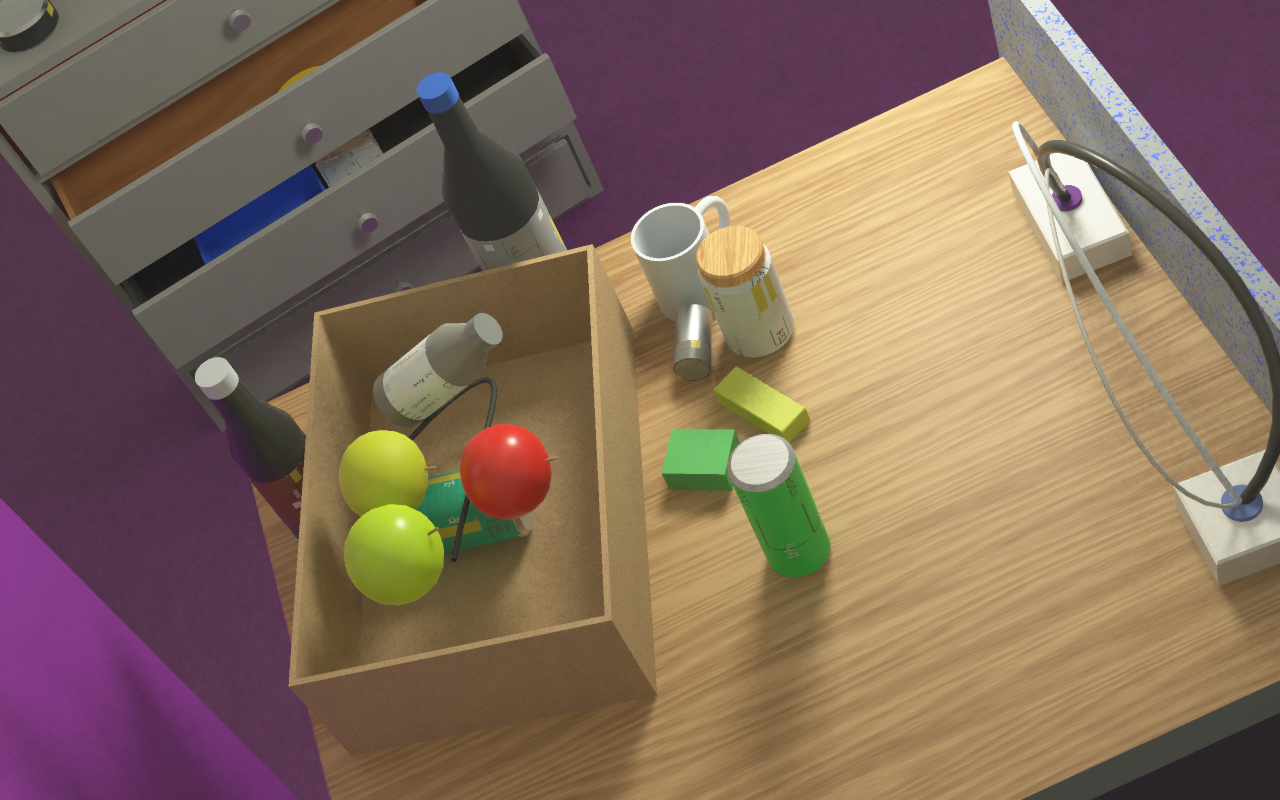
Could you estimate how far the block located at 761,404 is from the camera?
Options: 2.9 feet | 5.4 feet
5.4 feet
Which one's nearer, the bottle located at 487,185 or the surface at 67,339?
Options: the surface at 67,339 | the bottle located at 487,185
the bottle located at 487,185
The mug located at 670,240 is less than 9 feet from camera, true?
Options: Yes | No
Yes
Depth of the surface at 827,53 from the viewer?
Options: 2.5 feet | 5.0 feet | 10.1 feet
10.1 feet
